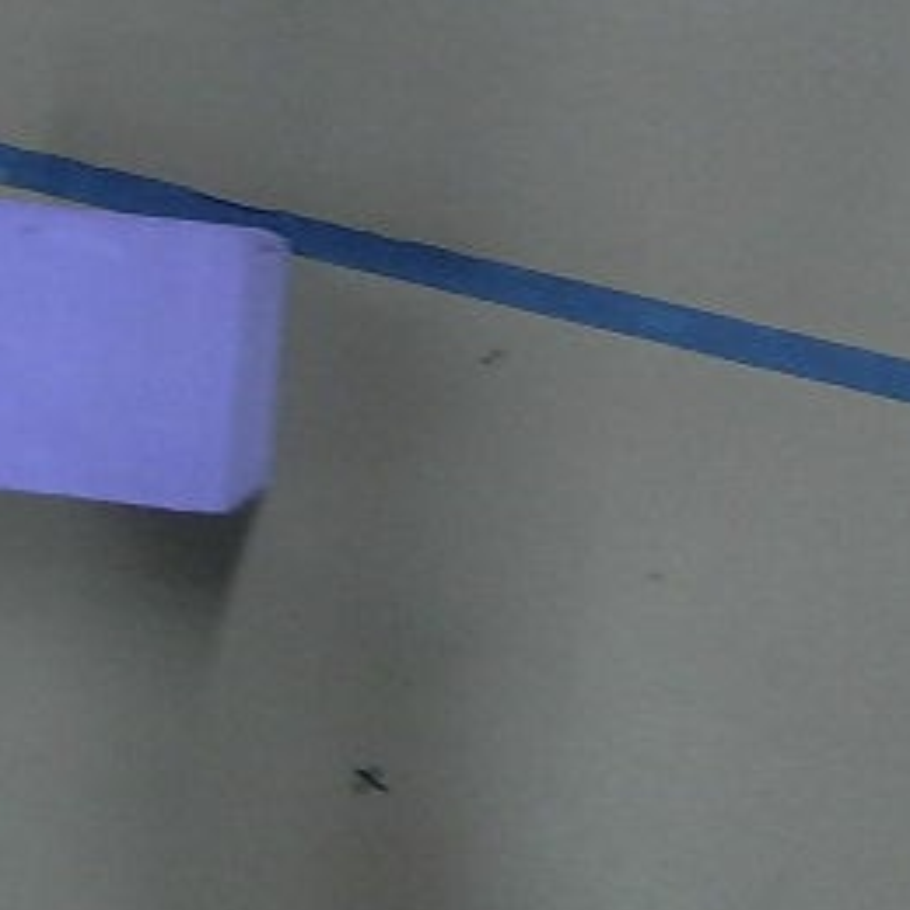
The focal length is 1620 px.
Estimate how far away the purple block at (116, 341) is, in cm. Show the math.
True size ≈ 6.0 cm
Edges: (98, 500), (131, 215)
Apparent size = √((131 - 98)² + (500 - 215)²) = 287 px
Distance = focal length × true size / apparent size = 1620 × 6.0 / 287 = 33.9 cm
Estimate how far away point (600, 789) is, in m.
0.387
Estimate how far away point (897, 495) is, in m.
0.388
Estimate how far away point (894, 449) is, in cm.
38.8
